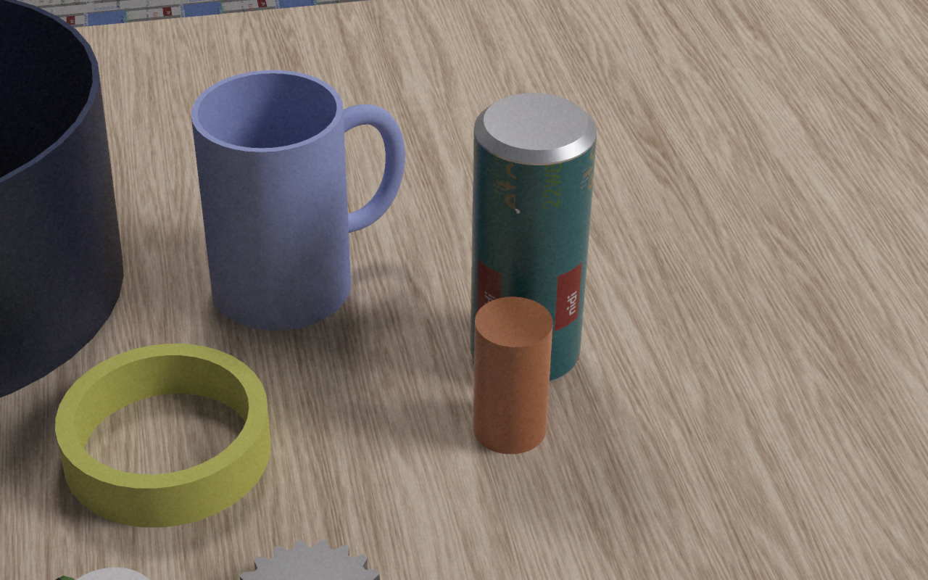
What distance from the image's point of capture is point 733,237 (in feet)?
2.737

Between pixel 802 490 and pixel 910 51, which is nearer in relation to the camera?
pixel 802 490

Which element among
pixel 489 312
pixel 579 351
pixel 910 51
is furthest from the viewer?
pixel 910 51

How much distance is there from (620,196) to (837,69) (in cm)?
19.8

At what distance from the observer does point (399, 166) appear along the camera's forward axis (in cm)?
78.9

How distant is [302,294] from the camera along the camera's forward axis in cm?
76.1

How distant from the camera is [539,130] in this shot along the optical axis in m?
0.669

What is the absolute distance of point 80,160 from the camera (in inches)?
28.03

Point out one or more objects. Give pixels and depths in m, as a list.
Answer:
- cylinder (511, 374): 0.676 m

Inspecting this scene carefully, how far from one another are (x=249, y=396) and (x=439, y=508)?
0.325 ft

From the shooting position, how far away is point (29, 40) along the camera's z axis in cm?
79.8

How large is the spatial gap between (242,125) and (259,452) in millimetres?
175

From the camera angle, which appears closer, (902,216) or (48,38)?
(48,38)

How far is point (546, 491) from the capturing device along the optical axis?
2.261 ft

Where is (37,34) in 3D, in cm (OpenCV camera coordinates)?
(-21.5, -12.9, 79.2)

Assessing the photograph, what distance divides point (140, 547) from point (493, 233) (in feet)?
0.663

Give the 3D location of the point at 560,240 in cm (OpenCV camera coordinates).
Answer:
(4.2, -2.2, 68.6)

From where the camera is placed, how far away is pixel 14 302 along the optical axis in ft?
2.320
